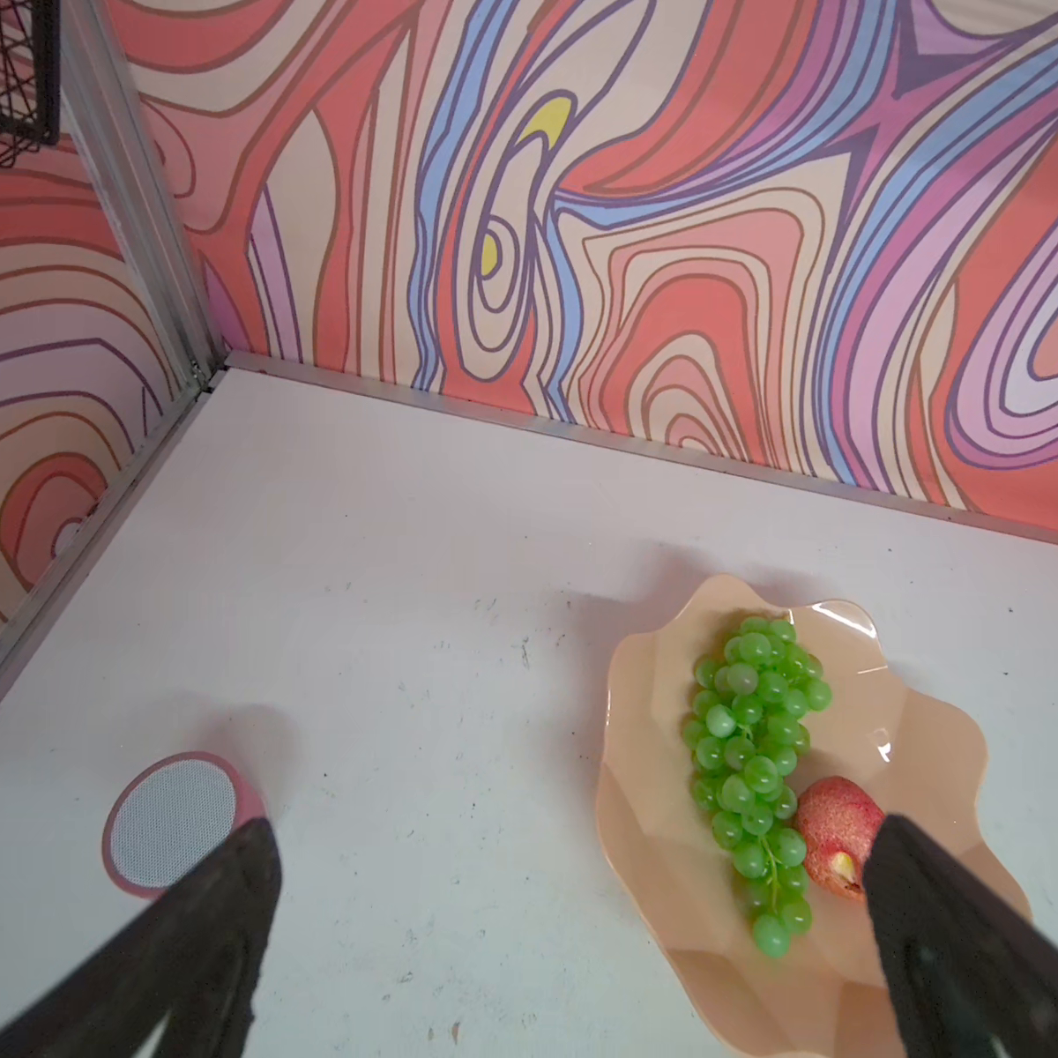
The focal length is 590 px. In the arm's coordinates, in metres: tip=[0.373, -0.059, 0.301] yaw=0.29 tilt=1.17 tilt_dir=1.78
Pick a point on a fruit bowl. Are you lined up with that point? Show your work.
Fruit bowl: at (801, 1004)
Going straight down, the gripper lands at: (464, 993)
Gap right in the picture ≈ 0.169 m
Gap up in the picture ≈ -0.008 m
Picture right, in the arm's axes = (cos(yaw), sin(yaw)) = (cos(0.29), sin(0.29)) = (0.958, 0.286)
Picture up, in the arm's axes = (-sin(yaw), cos(yaw)) = (-0.286, 0.958)
Move = gap right × picture right + gap up × picture up = 0.169 × (0.958, 0.286) + (-0.008) × (-0.286, 0.958) = (0.164, 0.041) m
New position = tip + move = (0.373, -0.059) + (0.164, 0.041) = (0.537, -0.018) m
Length of the move = √(0.164² + 0.041²) = 0.169 m
Lined up (within 0.02 m)? 0.169 ≥ 0.02, so no
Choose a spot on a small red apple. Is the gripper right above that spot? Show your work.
Small red apple: at (837, 821)
Going straight down, the gripper lands at: (464, 993)
Gap right in the picture ≈ 0.199 m
Gap up in the picture ≈ 0.068 m
Picture right, in the arm's axes = (cos(yaw), sin(yaw)) = (cos(0.29), sin(0.29)) = (0.958, 0.286)
Picture up, in the arm's axes = (-sin(yaw), cos(yaw)) = (-0.286, 0.958)
Move = gap right × picture right + gap up × picture up = 0.199 × (0.958, 0.286) + 0.068 × (-0.286, 0.958) = (0.171, 0.122) m
New position = tip + move = (0.373, -0.059) + (0.171, 0.122) = (0.544, 0.063) m
Length of the move = √(0.171² + 0.122²) = 0.210 m
Lined up (within 0.02 m)? 0.210 ≥ 0.02, so no
